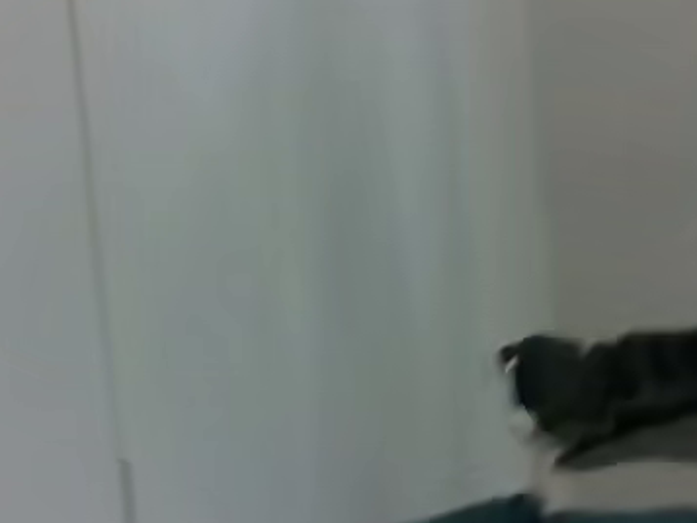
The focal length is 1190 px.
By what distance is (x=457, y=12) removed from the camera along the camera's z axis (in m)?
1.39

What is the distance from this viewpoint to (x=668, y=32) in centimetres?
164.1

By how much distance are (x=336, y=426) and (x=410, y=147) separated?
1.124 ft

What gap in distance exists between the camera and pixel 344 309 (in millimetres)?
1028

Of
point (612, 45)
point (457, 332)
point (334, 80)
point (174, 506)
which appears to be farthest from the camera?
point (612, 45)

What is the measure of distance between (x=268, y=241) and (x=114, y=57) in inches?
8.60

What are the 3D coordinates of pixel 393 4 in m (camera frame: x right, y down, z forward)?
(0.044, -0.254, 1.196)

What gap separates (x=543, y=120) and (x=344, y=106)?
2.334 feet

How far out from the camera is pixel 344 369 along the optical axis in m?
1.02

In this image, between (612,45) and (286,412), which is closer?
(286,412)

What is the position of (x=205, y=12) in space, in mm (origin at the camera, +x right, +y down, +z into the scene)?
(-102, -177, 852)

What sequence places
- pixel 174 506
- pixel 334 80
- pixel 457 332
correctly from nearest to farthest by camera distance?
pixel 174 506
pixel 334 80
pixel 457 332

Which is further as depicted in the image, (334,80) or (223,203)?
(334,80)

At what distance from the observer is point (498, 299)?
4.751ft

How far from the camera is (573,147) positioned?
170.4 centimetres

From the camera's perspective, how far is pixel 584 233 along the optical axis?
5.586 ft

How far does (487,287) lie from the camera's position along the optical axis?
1.40 metres

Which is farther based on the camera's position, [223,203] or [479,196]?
[479,196]

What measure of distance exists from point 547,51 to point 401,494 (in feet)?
2.71

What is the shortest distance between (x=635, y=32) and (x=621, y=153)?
16.3cm

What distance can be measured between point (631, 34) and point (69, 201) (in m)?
1.15

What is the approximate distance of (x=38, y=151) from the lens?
0.66m

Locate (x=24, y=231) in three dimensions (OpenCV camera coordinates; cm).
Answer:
(-17.8, -1.7, 64.6)
